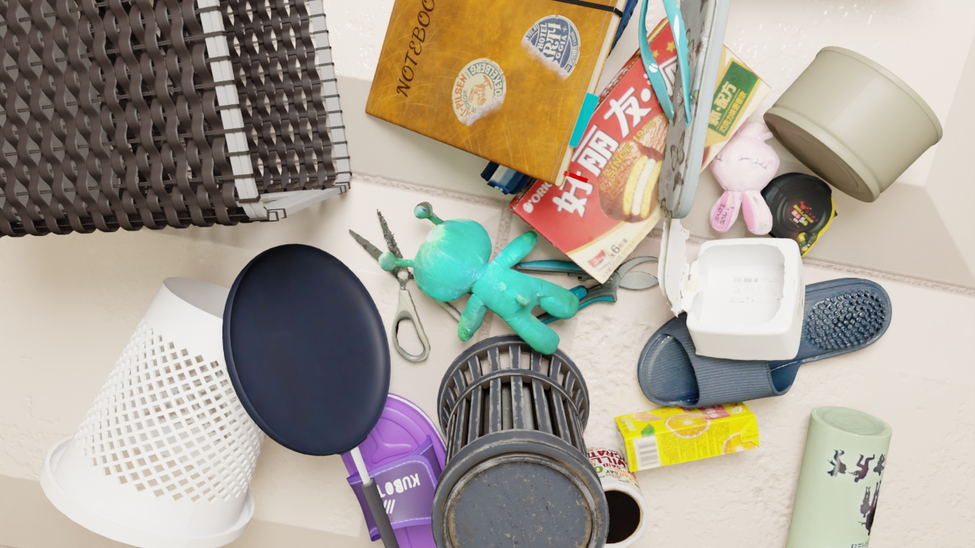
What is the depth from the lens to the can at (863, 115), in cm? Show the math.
Opposite edges: (801, 72), (909, 167)
Physical size across the view: about 12.8 cm
Size in pixels = sqrt((909 - 801)^2 + (167 - 72)^2) = 144 px
Focal length: about 700 px
Depth = focal length * physical size / size in pixels = 700 * 12.8 / 144 = 62.2 cm
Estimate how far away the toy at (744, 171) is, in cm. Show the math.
Opposite edges: (756, 120), (749, 232)
Physical size across the view: about 10.7 cm
Size in pixels = sqrt((756 - 749)^2 + (232 - 120)^2) = 112 px
Depth = focal length * physical size / size in pixels = 700 * 10.7 / 112 = 66.9 cm
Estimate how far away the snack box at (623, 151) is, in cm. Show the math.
Opposite edges: (726, 46), (556, 248)
Physical size across the view: about 24.8 cm
Size in pixels = sqrt((726 - 556)^2 + (248 - 46)^2) = 264 px
Depth = focal length * physical size / size in pixels = 700 * 24.8 / 264 = 65.8 cm
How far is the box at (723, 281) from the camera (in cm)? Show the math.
Opposite edges: (659, 288), (804, 288)
Physical size across the view: about 13.2 cm
Size in pixels = 804 - 659 = 145 px
Depth = focal length * physical size / size in pixels = 700 * 13.2 / 145 = 63.7 cm
